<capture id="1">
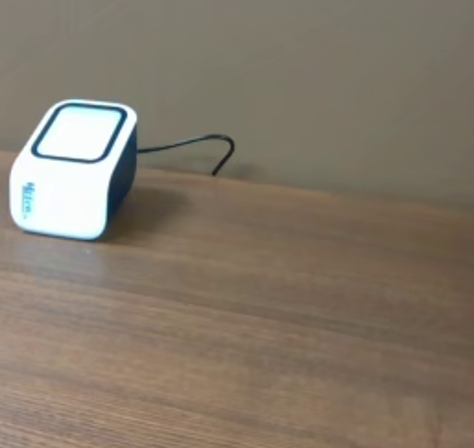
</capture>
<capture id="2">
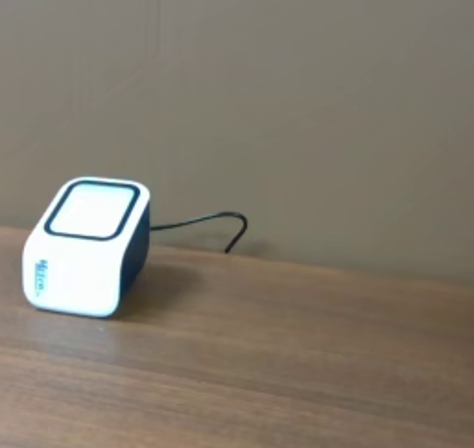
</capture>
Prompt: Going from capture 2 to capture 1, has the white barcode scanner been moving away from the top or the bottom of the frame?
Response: the bottom

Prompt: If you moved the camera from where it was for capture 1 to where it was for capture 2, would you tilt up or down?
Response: up

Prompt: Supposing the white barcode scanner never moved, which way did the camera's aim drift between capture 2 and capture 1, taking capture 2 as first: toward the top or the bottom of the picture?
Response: the bottom

